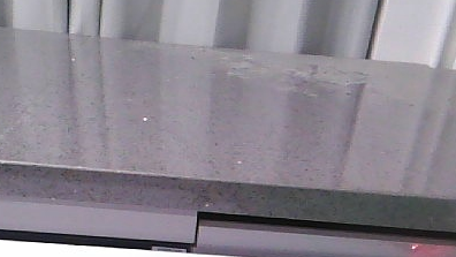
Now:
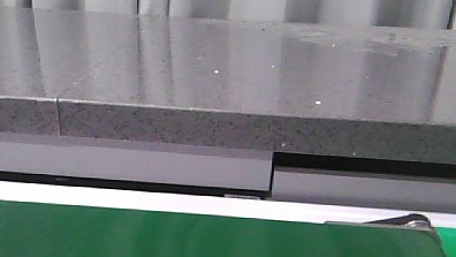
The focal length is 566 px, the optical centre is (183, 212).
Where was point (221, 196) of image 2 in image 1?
[149, 249]
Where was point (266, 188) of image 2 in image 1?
[192, 241]
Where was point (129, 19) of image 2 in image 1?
[60, 40]
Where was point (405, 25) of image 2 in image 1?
[328, 53]
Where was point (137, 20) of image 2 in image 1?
[68, 42]
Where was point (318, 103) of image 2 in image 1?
[240, 163]
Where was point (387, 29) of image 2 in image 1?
[310, 59]
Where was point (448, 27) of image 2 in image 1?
[367, 53]
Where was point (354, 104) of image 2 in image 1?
[272, 164]
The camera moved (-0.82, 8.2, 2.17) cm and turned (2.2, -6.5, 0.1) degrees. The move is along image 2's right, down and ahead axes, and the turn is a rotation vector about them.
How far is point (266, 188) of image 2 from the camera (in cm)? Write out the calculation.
Same point in image 1: (192, 241)
Lens distortion: small
Corrected for the turn = (192, 241) rotated by (-2.2, 6.5, -0.1) degrees = (257, 263)
Parallax in y = 263 - 188 = 75 px
Pixels from centre = 263 - 212 = 51 px
Depth = (focal length * move down - pixels from centre * move ahead) / parallax = (566 * 8.2 - 51 * 2.17) / 75 = (4641.2 - 110.67) / 75 = 4530.53 / 75 = 60.4 cm
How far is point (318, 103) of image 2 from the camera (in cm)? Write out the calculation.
Same point in image 1: (240, 163)
Lens distortion: small
Corrected for the turn = (240, 163) rotated by (-2.2, 6.5, -0.1) degrees = (306, 184)
Parallax in y = 184 - 103 = 81 px
Pixels from centre = 184 - 212 = -28 px
Depth = (focal length * move down - pixels from centre * move ahead) / parallax = (566 * 8.2 - (-28) * 2.17) / 81 = (4641.2 - (-60.76)) / 81 = 4701.96 / 81 = 58.0 cm
